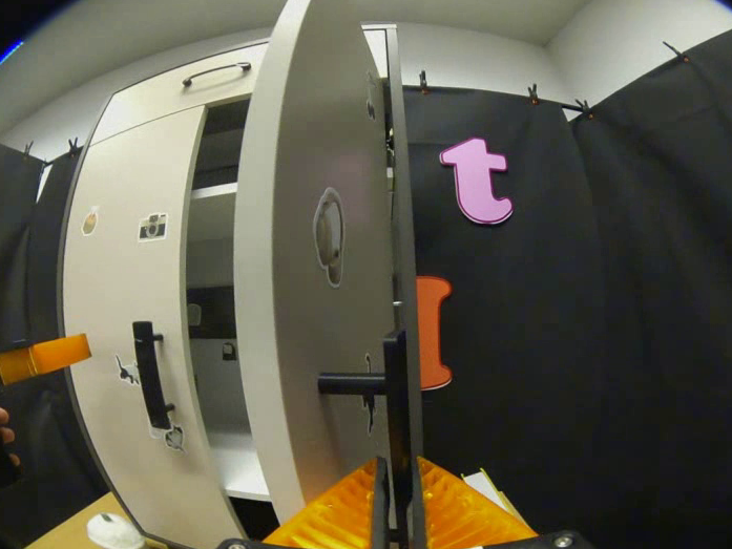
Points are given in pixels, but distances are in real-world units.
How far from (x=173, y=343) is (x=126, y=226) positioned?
15.1cm

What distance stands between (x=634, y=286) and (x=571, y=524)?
0.76 meters

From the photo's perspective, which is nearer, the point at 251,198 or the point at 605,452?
the point at 251,198

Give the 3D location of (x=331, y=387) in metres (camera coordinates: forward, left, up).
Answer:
(0.137, 0.016, -0.055)

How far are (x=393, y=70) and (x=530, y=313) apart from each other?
633 millimetres

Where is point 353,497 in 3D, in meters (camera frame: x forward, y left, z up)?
(0.098, 0.007, -0.092)

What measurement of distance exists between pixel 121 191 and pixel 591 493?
1.18m

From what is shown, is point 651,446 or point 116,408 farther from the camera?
point 651,446

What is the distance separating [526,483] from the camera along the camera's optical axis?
0.59 meters

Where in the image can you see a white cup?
(117, 541)

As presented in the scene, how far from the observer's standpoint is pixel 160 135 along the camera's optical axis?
11.96 inches

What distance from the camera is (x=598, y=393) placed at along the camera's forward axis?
0.64 meters

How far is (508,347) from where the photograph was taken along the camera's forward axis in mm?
676

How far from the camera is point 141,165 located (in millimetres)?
296

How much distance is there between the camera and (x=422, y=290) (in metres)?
0.69

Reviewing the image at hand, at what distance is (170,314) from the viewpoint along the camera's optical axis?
0.27 meters

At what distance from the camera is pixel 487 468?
0.61 m

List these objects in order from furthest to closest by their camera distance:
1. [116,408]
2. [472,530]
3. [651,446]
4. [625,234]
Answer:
[625,234] > [651,446] > [116,408] > [472,530]
